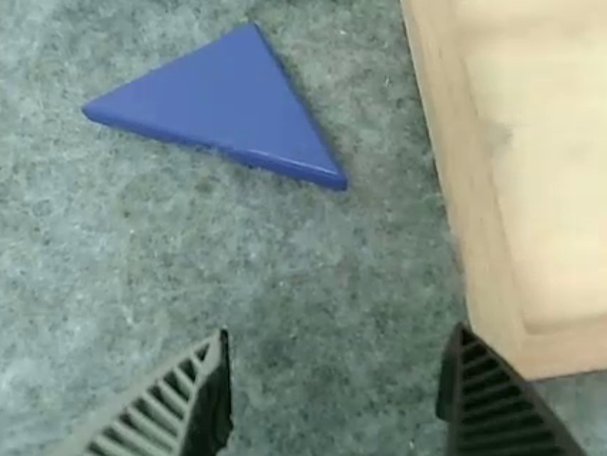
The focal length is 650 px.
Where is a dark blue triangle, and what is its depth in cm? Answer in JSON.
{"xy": [220, 106], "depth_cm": 12.8}
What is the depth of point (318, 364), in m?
0.12
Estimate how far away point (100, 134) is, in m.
0.13
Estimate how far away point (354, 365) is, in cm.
11.9
